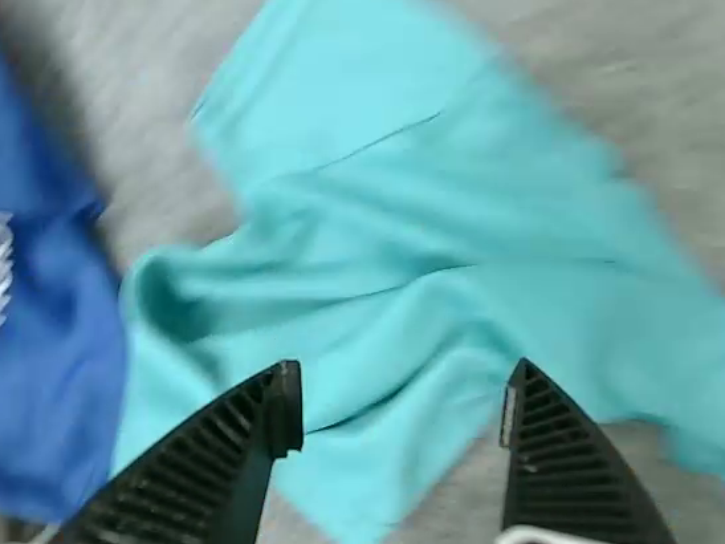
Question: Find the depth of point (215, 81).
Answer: Approx. 274 mm

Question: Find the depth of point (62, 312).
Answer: Approx. 272 mm

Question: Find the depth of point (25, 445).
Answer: Approx. 270 mm

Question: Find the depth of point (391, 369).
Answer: Approx. 261 mm

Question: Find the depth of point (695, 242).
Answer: Approx. 274 mm

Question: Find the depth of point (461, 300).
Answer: Approx. 257 mm

